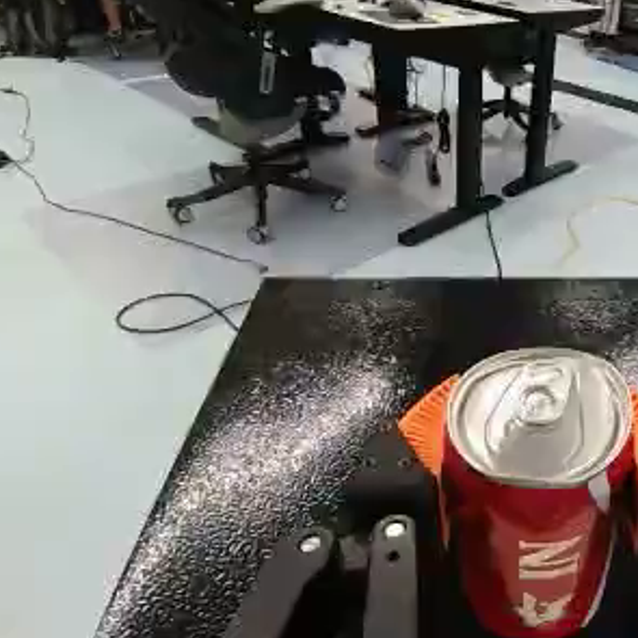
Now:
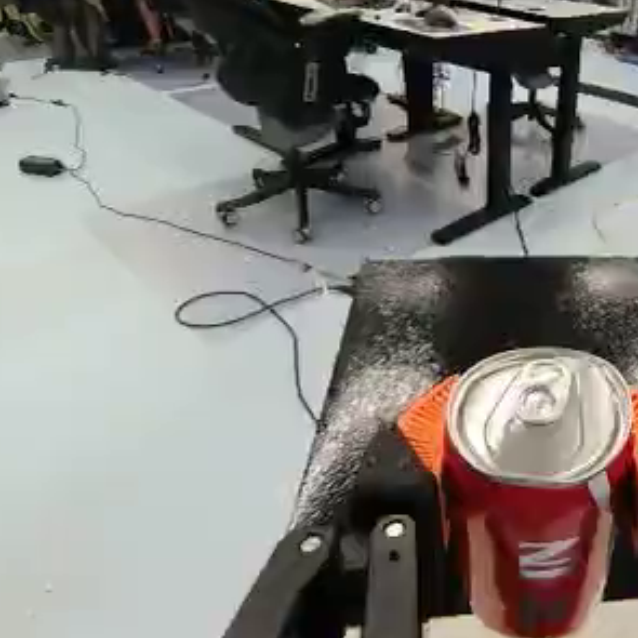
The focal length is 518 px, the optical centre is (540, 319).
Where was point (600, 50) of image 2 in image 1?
[579, 48]
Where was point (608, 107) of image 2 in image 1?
[584, 106]
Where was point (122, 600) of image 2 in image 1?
[37, 636]
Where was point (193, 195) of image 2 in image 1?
[144, 190]
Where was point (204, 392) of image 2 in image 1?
[142, 404]
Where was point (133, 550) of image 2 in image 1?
[52, 580]
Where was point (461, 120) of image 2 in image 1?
[432, 116]
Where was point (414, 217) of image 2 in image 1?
[381, 217]
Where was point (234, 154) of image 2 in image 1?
[192, 147]
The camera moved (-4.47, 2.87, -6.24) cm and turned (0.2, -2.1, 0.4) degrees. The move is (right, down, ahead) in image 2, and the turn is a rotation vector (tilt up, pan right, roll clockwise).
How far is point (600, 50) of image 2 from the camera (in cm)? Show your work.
Match in image 1: (579, 48)
Lens distortion: small
With the camera's turn undone = (579, 48) rotated by (-0.2, 2.1, -0.4) degrees = (596, 49)
Shift in x = 596 − 600 = -4 px, too small to triangulate
Depth ≈ 571.2 cm
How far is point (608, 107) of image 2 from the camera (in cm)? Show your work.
Match in image 1: (584, 106)
Lens distortion: small
With the camera's turn undone = (584, 106) rotated by (-0.2, 2.1, -0.4) degrees = (602, 107)
Shift in x = 602 − 608 = -6 px, too small to triangulate
Depth ≈ 405.8 cm
